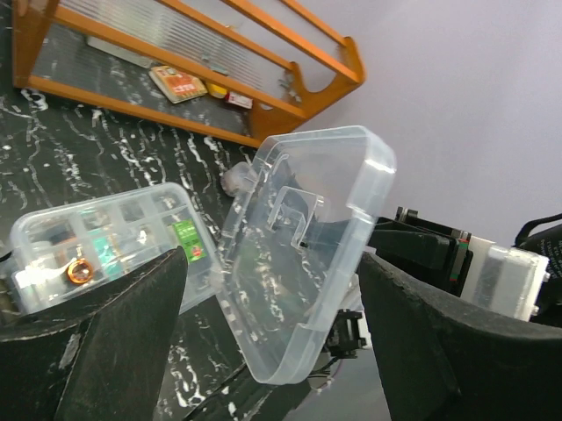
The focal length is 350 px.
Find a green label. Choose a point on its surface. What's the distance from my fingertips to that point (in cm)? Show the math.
Where the fingertips would meet: pixel (270, 256), depth ≈ 14.9 cm
Green label: pixel (186, 232), depth ≈ 45.5 cm
Ahead = object depth - fingertip depth = 45.5 - 14.9 = 30.6 cm
Right of the fingertips ≈ -11.4 cm
Down from the fingertips ≈ 0.7 cm
Total distance = sqrt(ahead^2 + right^2 + down^2) = sqrt(30.6^2 + (-11.4)^2 + 0.7^2) = 32.7 cm
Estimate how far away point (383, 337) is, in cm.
11.3
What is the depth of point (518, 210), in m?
0.684
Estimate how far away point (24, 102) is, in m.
0.489
